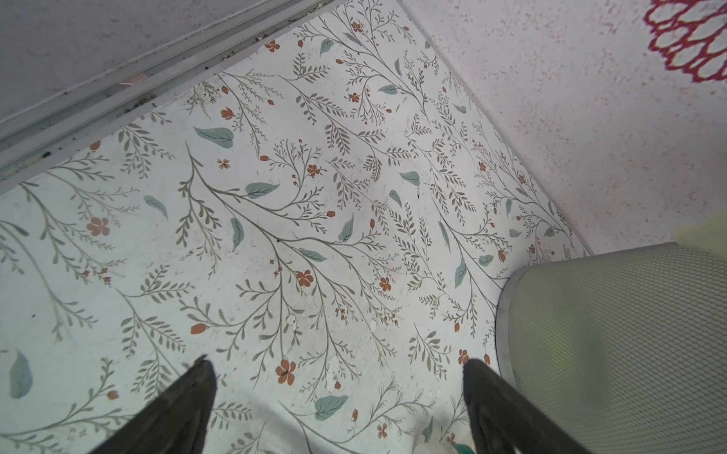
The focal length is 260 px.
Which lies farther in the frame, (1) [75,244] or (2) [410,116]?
(2) [410,116]

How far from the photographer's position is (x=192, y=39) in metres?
0.283

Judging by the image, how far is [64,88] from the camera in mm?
217

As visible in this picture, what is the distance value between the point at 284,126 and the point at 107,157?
5.93 inches

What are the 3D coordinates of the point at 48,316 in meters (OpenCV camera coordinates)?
(-0.210, 0.056, 0.157)

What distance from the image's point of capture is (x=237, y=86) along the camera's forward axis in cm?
25.5

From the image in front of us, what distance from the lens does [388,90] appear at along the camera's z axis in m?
0.358

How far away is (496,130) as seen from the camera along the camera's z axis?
1.506 ft

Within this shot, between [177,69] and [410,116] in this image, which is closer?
[177,69]

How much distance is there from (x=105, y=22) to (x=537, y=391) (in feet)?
1.797

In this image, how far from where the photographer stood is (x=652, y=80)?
1.207 feet

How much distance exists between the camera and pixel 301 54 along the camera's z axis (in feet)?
0.990

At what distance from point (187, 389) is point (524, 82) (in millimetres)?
542

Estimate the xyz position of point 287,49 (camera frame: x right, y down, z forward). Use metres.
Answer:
(-0.089, -0.190, 0.293)

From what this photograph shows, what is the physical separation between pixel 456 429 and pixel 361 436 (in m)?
0.115

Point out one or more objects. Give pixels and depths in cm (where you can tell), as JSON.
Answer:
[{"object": "bin", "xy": [619, 337], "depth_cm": 25.6}, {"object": "bottle cap", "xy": [432, 453]}]

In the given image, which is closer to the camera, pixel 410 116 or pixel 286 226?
pixel 286 226

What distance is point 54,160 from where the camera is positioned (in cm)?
17.5
